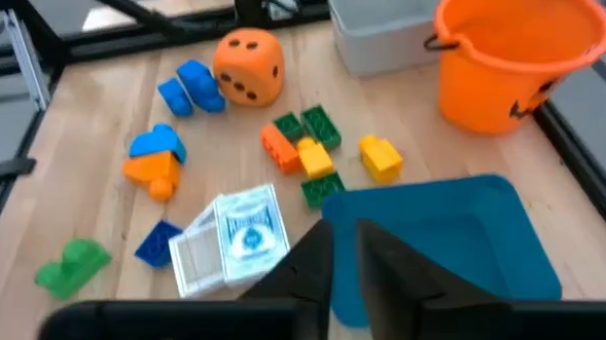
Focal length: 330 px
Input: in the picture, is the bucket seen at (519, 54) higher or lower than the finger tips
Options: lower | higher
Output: higher
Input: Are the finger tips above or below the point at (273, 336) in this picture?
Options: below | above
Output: above
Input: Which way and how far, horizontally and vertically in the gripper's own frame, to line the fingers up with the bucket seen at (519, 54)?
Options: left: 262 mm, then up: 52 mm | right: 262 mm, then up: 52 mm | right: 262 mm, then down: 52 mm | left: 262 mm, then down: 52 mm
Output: right: 262 mm, then up: 52 mm
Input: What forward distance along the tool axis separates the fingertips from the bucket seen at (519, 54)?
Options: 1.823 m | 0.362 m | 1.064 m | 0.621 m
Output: 0.362 m
